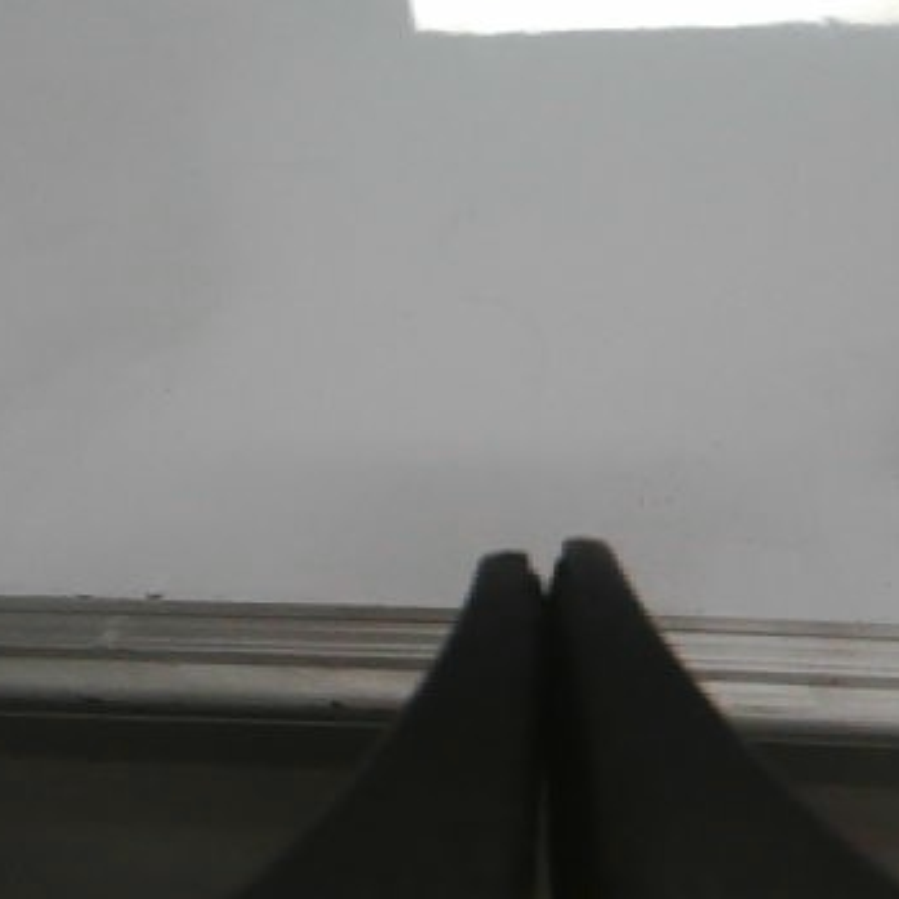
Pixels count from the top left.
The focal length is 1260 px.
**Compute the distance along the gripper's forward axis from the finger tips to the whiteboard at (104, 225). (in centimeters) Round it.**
15 cm

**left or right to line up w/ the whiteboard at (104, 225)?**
left

